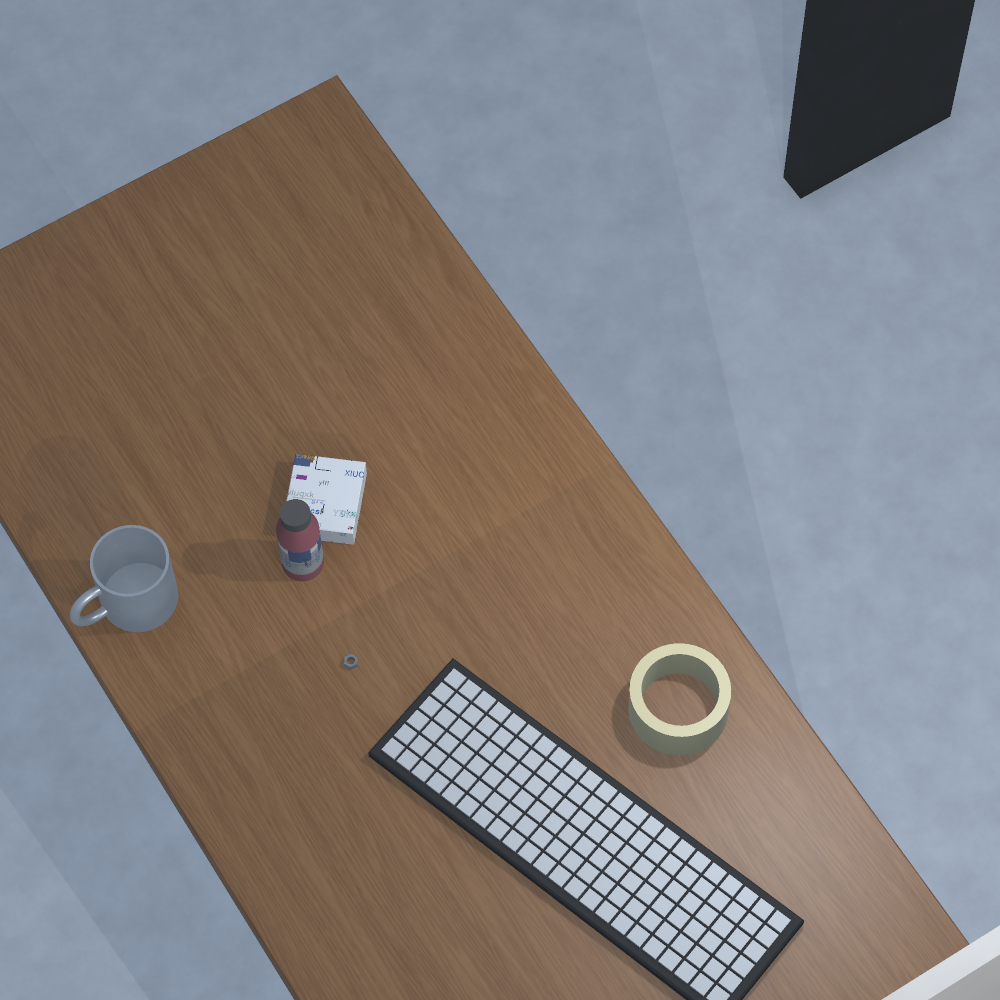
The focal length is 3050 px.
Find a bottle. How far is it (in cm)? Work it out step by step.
Pixel: (299, 541)
Edge pixels: (278, 543), (320, 536)
Span in the image = sqrt((320 - 278)^2 + (543 - 536)^2) = 43 px
Actual span: about 4.2 cm
Distance from the camera = focal length * actual span / span in the image = 3050 * 4.2 / 43 = 297.9 cm
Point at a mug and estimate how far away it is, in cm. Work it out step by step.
Pixel: (130, 581)
Edge pixels: (121, 628), (133, 525)
Span in the image = sqrt((133 - 121)^2 + (628 - 525)^2) = 104 px
Actual span: about 10.6 cm
Distance from the camera = focal length * actual span / span in the image = 3050 * 10.6 / 104 = 310.9 cm
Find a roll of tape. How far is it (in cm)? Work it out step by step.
Pixel: (686, 665)
Edge pixels: (674, 754), (685, 644)
Span in the image = sqrt((685 - 674)^2 + (754 - 644)^2) = 111 px
Actual span: about 10.9 cm
Distance from the camera = focal length * actual span / span in the image = 3050 * 10.9 / 111 = 299.5 cm
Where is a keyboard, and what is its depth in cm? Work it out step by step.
Pixel: (585, 839)
Edge pixels: (409, 708), (763, 973)
Span in the image = sqrt((763 - 409)^2 + (973 - 708)^2) = 442 px
Actual span: about 43.4 cm
Distance from the camera = focal length * actual span / span in the image = 3050 * 43.4 / 442 = 299.5 cm
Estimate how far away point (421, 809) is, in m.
2.967
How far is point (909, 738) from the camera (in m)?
3.994
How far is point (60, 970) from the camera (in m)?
3.864
